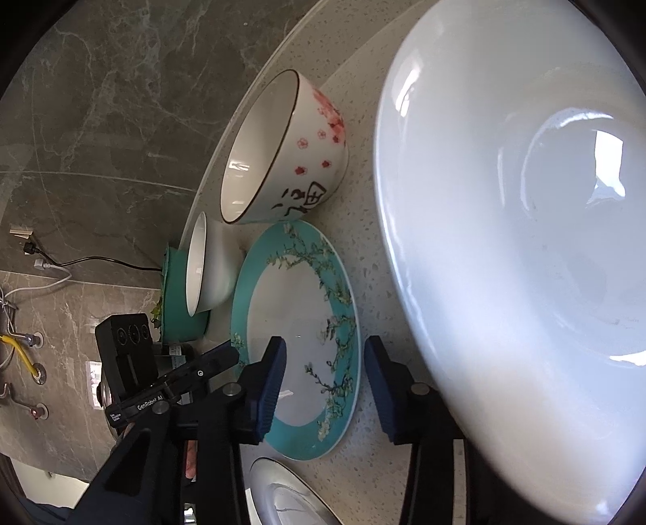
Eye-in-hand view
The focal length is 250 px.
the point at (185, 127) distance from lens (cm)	23.1
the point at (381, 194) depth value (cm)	6.2
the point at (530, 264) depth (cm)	6.5
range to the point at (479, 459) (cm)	4.3
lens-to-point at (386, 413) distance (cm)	7.1
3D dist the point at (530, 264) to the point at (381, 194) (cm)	6.1
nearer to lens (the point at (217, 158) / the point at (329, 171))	point at (329, 171)
